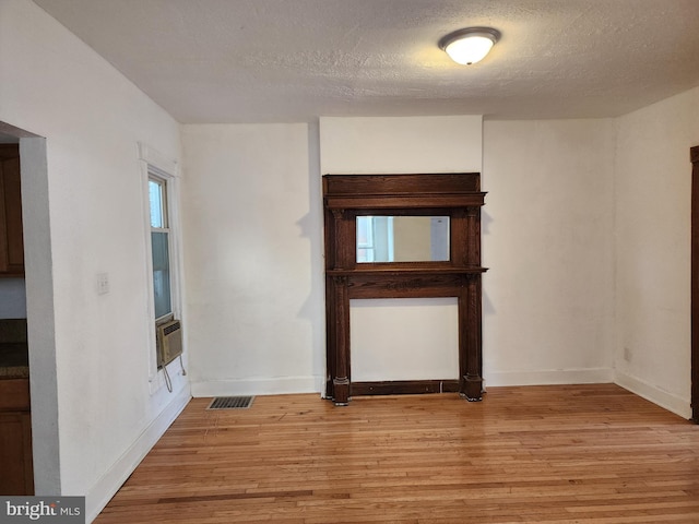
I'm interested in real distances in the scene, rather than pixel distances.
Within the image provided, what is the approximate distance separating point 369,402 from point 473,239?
174cm

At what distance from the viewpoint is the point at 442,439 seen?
118 inches

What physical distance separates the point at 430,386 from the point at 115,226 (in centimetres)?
292

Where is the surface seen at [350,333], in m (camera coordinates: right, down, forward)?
(0.01, 0.66, 3.80)

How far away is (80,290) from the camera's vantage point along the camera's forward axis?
2168 millimetres

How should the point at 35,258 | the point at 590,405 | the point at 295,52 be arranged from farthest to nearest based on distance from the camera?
the point at 590,405
the point at 295,52
the point at 35,258

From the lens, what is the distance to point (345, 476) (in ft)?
8.40

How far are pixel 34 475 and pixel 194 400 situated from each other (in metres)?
1.91

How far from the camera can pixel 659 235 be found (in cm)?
351

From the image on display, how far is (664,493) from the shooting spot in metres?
2.35

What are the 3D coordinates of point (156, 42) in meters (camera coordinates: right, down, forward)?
(-1.06, -1.21, 2.26)

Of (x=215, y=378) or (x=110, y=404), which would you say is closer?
(x=110, y=404)

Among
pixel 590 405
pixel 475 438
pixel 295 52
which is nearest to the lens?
pixel 295 52

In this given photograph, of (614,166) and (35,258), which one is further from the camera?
(614,166)

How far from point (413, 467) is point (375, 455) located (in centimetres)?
28

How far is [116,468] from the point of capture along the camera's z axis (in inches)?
97.8

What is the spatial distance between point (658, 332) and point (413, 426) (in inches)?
90.5

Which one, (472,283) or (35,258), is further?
(472,283)

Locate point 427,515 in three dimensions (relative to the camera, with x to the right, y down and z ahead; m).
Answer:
(0.42, 1.35, 2.19)

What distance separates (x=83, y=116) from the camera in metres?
2.23

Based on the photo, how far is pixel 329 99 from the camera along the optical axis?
127 inches

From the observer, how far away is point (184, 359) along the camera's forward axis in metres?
3.80

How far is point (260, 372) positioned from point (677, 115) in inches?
166
